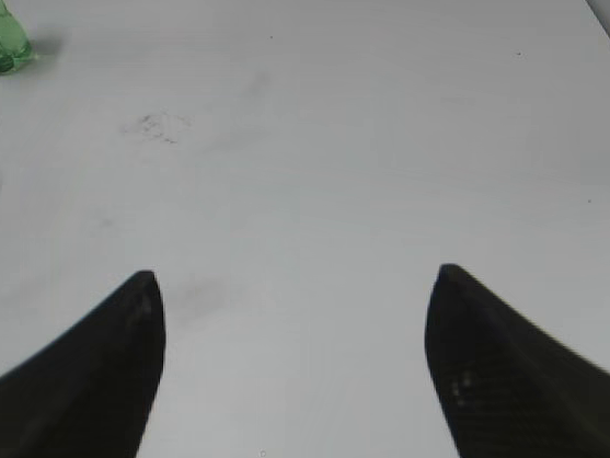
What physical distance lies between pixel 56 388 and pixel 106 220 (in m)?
0.373

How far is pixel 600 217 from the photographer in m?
0.388

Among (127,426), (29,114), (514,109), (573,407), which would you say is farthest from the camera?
(29,114)

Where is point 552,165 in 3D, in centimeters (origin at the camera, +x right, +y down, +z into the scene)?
(19.2, -4.9, 41.8)

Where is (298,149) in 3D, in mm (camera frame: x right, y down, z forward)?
(-6, -67, 452)

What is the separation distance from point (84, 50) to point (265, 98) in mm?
217

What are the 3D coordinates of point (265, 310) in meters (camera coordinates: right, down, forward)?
(-0.027, 0.056, 0.370)

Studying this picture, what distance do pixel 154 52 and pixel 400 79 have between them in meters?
0.254

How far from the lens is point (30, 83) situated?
536 mm

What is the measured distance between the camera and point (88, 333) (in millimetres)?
90

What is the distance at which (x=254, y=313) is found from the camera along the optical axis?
0.369 m

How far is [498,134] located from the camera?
0.441 meters

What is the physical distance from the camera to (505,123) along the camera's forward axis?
44.7cm

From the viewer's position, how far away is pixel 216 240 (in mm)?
406

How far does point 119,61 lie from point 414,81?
297mm

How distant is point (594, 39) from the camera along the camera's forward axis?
1.623 feet

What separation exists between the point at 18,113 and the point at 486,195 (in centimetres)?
43.3

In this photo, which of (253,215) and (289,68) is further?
(289,68)

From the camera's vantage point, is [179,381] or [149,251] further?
[149,251]

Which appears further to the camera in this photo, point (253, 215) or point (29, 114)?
point (29, 114)

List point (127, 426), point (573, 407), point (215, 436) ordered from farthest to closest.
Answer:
point (215, 436) > point (127, 426) > point (573, 407)

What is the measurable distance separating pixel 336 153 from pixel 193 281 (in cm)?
15.7

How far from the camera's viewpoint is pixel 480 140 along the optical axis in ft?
1.440
